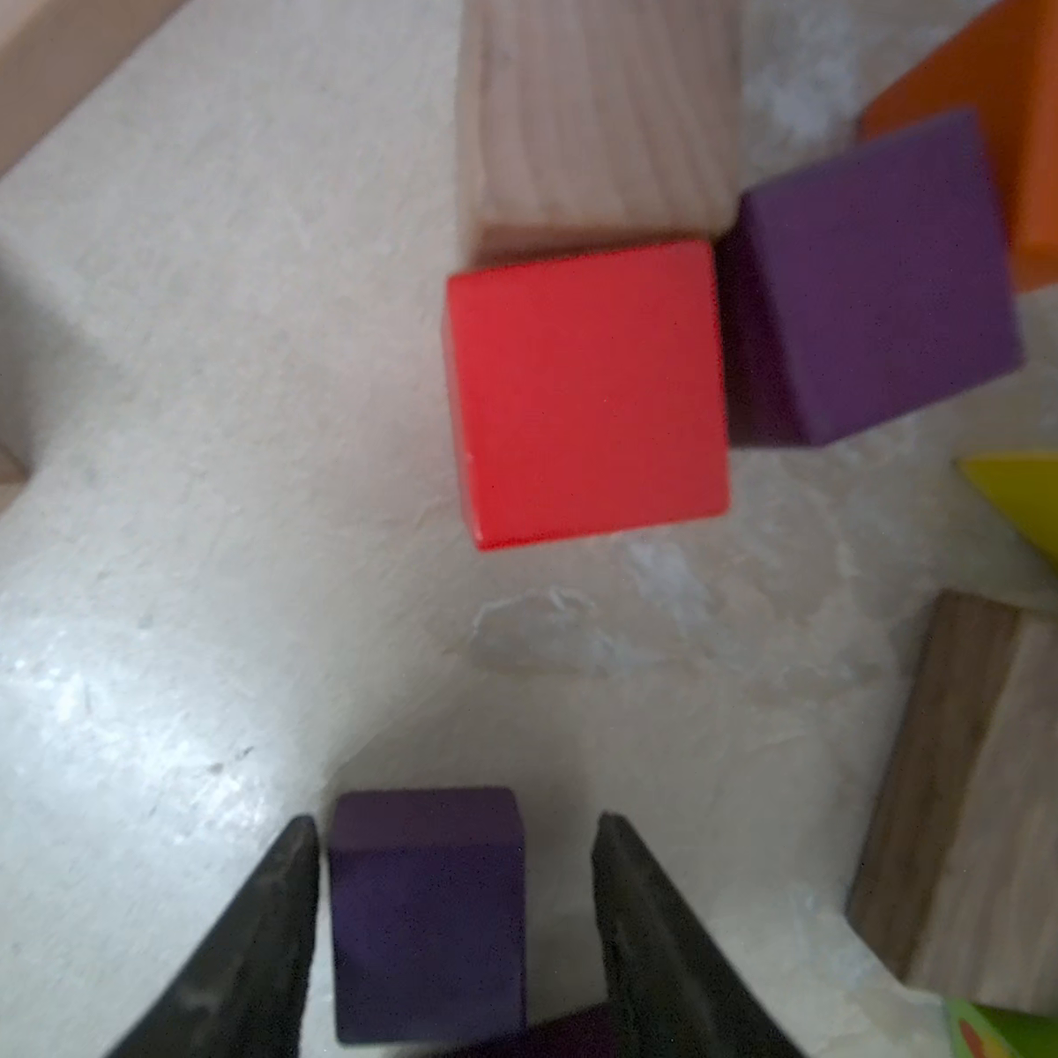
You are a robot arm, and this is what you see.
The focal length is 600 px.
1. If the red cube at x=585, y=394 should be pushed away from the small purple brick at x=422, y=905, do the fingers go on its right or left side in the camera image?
left
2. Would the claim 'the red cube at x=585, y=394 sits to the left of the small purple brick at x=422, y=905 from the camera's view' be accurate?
no
